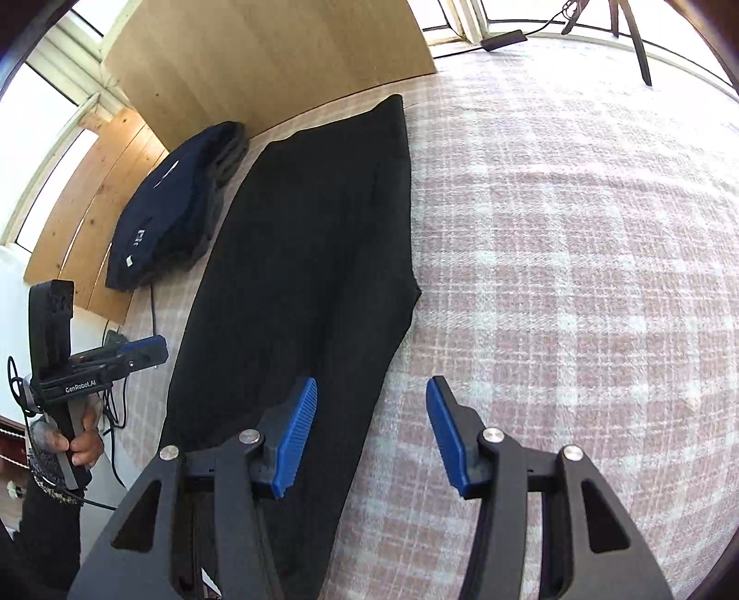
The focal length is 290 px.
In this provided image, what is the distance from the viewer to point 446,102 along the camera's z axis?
223 millimetres

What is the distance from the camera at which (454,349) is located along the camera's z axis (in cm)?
14.5

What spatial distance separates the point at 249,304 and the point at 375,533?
0.18 metres

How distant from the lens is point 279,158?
273 millimetres

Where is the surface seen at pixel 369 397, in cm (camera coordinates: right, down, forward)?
(0.0, 4.9, 14.8)

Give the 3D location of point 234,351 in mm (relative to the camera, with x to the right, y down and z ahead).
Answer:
(-104, 35, 199)

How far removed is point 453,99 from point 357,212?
0.556 ft

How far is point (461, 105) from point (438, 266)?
0.604 ft

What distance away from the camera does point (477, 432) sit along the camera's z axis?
7.8 cm

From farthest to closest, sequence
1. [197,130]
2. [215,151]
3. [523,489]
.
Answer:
1. [197,130]
2. [215,151]
3. [523,489]

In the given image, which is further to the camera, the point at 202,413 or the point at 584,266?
the point at 202,413

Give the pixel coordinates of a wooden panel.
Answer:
(277, 60)

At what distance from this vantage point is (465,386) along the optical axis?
0.14 metres

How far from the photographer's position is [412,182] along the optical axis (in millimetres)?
198

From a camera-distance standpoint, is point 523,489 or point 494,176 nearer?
point 523,489

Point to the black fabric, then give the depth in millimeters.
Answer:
(300, 286), 199 millimeters

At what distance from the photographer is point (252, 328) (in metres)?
0.20

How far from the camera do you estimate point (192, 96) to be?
32.2 centimetres

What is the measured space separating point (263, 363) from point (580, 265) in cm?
21.2
